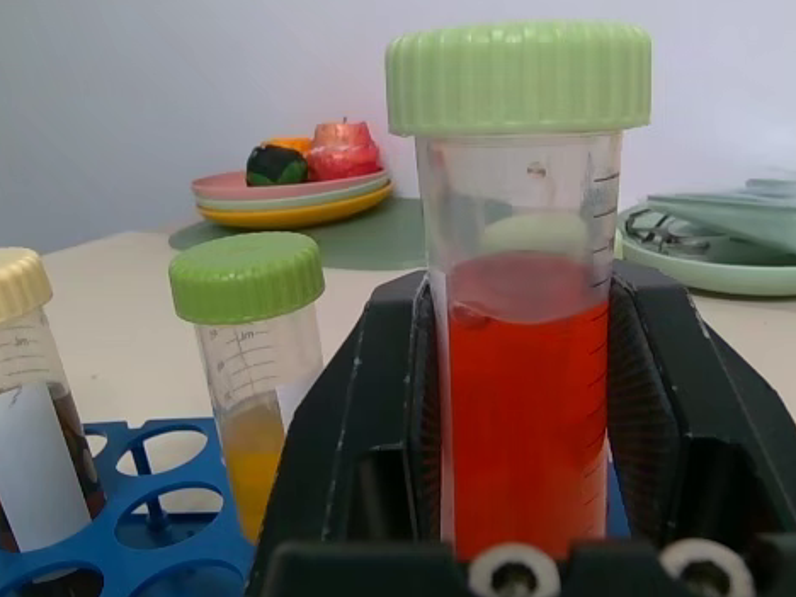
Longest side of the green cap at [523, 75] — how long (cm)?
2.9 cm.
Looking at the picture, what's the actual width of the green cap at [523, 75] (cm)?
1.1 cm.
